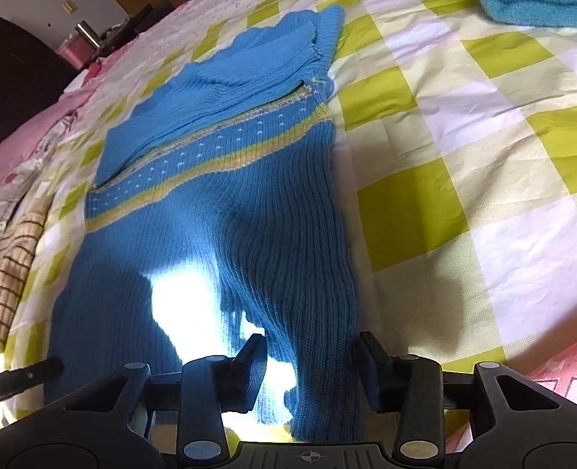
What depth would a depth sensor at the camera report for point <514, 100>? Along the camera's viewing axis, point <514, 100> is 7.2 in out.
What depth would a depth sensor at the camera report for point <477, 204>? Along the camera's viewing axis, point <477, 204> is 6.6 in out.
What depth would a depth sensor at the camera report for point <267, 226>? Along the camera's viewing axis, point <267, 226> is 8.9 in out.
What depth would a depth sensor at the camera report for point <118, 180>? Along the camera's viewing axis, point <118, 180> is 16.1 in out.
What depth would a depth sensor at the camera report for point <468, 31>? Along the camera's viewing axis, point <468, 31> is 9.5 in out.
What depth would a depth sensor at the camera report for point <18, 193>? Along the camera's viewing axis, point <18, 193> is 30.9 in out.
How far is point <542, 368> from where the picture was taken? The depth of point <542, 368> is 4.3 in.
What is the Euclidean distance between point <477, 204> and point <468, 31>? Point <468, 31> lies at a distance from point <477, 204> of about 6.9 in.
